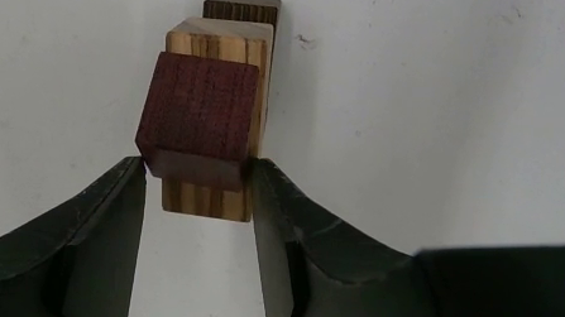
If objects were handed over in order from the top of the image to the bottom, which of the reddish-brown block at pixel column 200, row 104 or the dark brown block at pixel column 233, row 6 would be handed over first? The dark brown block
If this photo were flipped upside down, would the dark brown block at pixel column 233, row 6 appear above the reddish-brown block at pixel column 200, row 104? No
